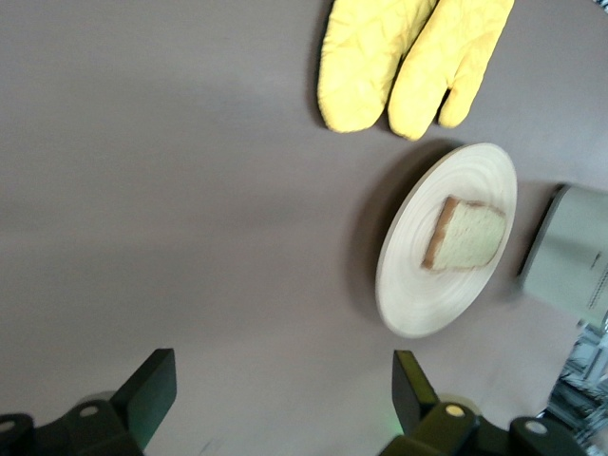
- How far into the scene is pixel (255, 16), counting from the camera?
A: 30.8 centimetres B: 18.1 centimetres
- A
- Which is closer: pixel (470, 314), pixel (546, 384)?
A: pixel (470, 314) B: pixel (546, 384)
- A
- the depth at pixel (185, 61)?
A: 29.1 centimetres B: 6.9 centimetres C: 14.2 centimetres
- A
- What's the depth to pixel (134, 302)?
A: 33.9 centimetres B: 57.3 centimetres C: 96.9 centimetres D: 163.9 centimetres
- A
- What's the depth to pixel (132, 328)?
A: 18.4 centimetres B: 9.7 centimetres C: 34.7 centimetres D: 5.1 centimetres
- C
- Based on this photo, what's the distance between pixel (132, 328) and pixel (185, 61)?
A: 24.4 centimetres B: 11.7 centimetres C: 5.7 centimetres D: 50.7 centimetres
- A
